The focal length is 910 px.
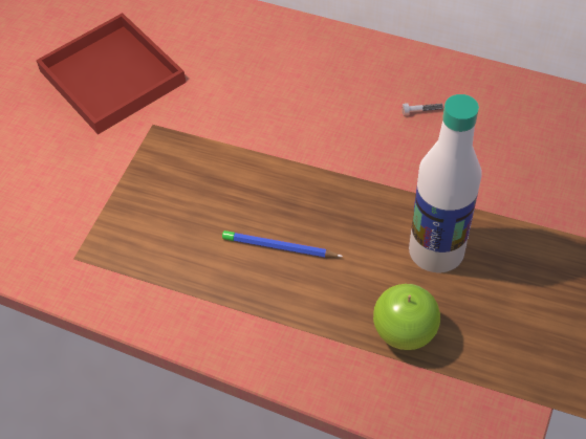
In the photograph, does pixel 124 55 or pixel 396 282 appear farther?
pixel 124 55

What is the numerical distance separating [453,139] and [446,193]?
0.063 m

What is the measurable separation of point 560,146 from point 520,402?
33.6 cm

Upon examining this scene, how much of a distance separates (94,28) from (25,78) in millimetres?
112

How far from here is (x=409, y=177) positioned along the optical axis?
1.065 meters

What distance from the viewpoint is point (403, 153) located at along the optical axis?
1.086 metres

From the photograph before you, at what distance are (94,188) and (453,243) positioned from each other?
1.389 feet

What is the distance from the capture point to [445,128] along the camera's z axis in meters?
0.832

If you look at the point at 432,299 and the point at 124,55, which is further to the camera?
the point at 124,55

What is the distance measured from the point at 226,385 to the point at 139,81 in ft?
1.448

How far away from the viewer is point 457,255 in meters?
0.970

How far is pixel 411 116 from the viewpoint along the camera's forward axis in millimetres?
1119

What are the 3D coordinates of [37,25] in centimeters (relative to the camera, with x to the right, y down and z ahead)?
(-35.1, -26.6, 123.7)

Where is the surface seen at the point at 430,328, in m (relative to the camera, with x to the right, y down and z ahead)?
(0.134, 0.107, 0.898)

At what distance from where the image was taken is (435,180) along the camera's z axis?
873mm

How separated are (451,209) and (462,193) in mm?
24

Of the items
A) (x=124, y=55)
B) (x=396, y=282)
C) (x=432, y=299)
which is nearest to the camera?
(x=432, y=299)

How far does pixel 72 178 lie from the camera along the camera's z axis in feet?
3.544

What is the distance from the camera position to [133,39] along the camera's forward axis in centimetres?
121.1

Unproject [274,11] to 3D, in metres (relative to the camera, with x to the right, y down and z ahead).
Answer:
(-0.026, -0.283, 1.237)

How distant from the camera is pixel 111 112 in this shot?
3.646ft

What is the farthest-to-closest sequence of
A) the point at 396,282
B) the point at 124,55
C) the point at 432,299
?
the point at 124,55 → the point at 396,282 → the point at 432,299
